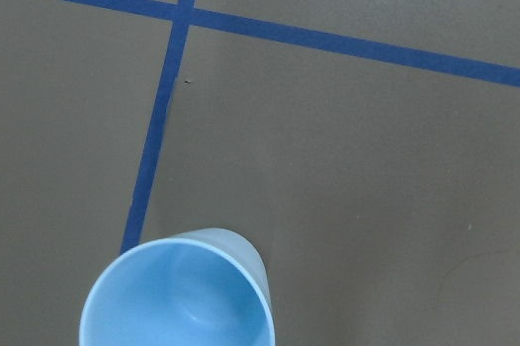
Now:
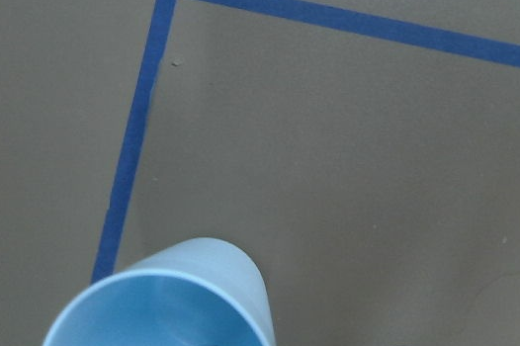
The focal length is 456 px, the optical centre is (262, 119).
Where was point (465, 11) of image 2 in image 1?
[431, 33]
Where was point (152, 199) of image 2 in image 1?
[169, 196]
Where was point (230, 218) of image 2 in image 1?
[236, 212]
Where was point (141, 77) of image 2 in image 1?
[159, 93]
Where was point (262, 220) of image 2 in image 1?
[262, 213]
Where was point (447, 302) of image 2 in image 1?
[422, 282]
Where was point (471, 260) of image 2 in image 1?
[442, 245]
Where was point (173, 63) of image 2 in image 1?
[186, 81]
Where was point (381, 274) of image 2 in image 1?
[365, 258]
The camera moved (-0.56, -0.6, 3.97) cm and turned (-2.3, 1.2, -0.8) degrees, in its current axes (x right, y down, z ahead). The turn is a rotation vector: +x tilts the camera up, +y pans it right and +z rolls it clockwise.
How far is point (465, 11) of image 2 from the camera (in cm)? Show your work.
In image 1: (431, 33)
Lens distortion: small
Corrected for the turn = (431, 33) rotated by (2.3, -1.2, 0.8) degrees = (423, 17)
Disparity in x = 423 - 465 = -42 px
Pixels from centre = 423 - 262 = 161 px
Depth = (focal length × move right - pixels from centre × move ahead) / disparity = (456 × (-0.56) - 161 × 3.97) / (-42) = (-255.36 - 639.17) / (-42) = -894.53 / (-42) = 21.3 cm
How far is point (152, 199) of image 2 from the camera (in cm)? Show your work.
In image 1: (169, 196)
Lens distortion: small
Corrected for the turn = (169, 196) rotated by (2.3, -1.2, 0.8) degrees = (159, 176)
Disparity in y = 176 - 199 = -23 px
Pixels from centre = 176 - 119 = 57 px
Depth = (focal length × move down - pixels from centre × move ahead) / disparity = (456 × (-0.6) - 57 × 3.97) / (-23) = (-273.6 - 226.29) / (-23) = -499.89 / (-23) = 21.7 cm
